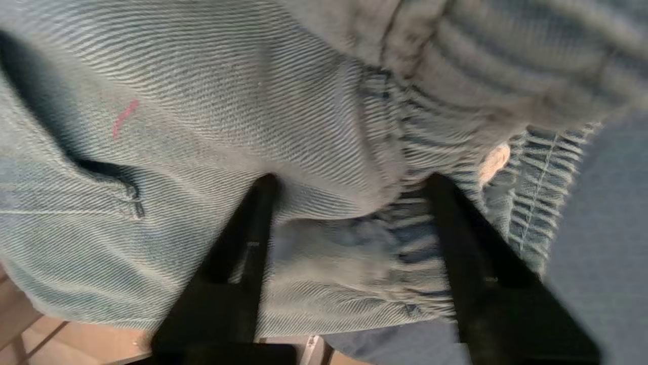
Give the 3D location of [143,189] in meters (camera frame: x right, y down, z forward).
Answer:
(-0.074, 0.003, 0.129)

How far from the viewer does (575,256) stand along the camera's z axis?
0.466 ft

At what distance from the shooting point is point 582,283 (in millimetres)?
147

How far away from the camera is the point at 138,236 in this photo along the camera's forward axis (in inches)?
5.39

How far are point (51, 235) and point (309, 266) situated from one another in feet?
0.391

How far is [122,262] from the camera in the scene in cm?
14.6

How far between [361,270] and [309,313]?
0.131 feet

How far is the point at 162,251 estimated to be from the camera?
0.445ft

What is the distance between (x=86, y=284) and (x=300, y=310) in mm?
106

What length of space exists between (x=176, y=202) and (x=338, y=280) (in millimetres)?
72

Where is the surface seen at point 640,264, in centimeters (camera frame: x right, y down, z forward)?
(13.5, 3.5, 13.5)

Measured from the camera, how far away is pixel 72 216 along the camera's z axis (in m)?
0.136

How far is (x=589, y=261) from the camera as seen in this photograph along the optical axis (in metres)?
0.141

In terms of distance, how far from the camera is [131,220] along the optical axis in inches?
5.25
